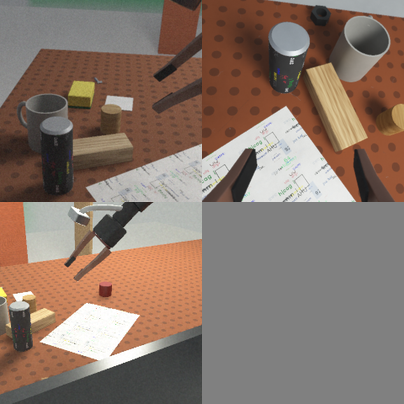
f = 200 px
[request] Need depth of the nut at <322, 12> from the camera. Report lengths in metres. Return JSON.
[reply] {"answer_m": 0.436}
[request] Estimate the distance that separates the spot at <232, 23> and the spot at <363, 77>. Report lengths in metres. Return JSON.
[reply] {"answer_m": 0.289}
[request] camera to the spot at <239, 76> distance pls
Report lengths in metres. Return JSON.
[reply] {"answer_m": 0.365}
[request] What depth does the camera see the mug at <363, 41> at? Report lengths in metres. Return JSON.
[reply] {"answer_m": 0.385}
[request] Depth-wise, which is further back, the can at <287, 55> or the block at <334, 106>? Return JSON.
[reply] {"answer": "block"}
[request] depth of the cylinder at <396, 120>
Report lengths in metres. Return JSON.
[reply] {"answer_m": 0.317}
